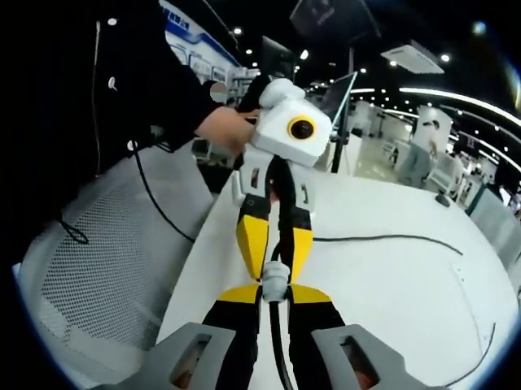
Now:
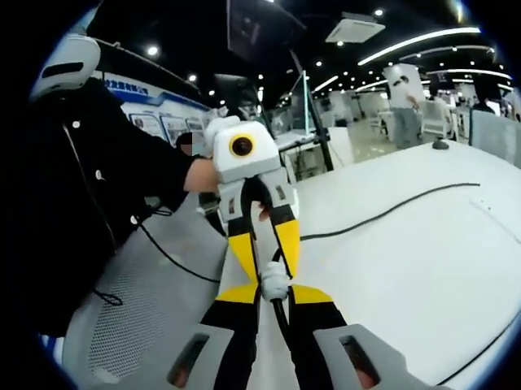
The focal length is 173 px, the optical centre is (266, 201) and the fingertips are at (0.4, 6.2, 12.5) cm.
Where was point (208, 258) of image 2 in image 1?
[190, 211]
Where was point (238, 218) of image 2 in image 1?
[259, 198]
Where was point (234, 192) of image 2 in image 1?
[260, 162]
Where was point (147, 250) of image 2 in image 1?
[131, 182]
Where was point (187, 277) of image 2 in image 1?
[162, 224]
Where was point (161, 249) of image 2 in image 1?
[147, 185]
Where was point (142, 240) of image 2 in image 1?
[131, 170]
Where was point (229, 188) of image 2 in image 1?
[257, 156]
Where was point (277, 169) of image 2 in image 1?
[309, 167]
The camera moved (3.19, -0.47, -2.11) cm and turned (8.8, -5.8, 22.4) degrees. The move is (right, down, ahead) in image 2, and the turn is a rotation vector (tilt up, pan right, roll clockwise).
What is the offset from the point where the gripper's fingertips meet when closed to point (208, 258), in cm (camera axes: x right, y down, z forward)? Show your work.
Same point in image 1: (190, 211)
Lens distortion: small
Without the rotation = (190, 211) rotated by (-8.8, 5.8, -22.4) degrees = (222, 262)
Disparity in x = 222 - 208 = 14 px
Pixels from centre = 222 - 266 = -44 px
Depth = (focal length * move right - pixels from centre * move ahead) / disparity = (173 * 3.19 - (-44) * (-2.11)) / 14 = (551.87 - 92.84) / 14 = 459.03 / 14 = 32.8 cm
Right of the camera: about -11.8 cm
Down from the camera: about 11.8 cm
From the fingertips = (right, down, depth) - fingertips = (-11.8, 11.8, 32.8) - (0.4, 6.2, 12.5) = (-12.2, 5.6, 20.3) cm
If I closed now, would that point be between the fingertips? no
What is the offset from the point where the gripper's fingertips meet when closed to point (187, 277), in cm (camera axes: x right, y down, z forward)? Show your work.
Same point in image 1: (162, 224)
Lens distortion: too large to triangulate
Depth: about 25.5 cm
Right of the camera: about -13.6 cm
Down from the camera: about 13.1 cm
From the fingertips = (right, down, depth) - fingertips = (-13.6, 13.1, 25.5) - (0.4, 6.2, 12.5) = (-14.0, 6.9, 13.0) cm
If I closed now, would that point be between the fingertips? no
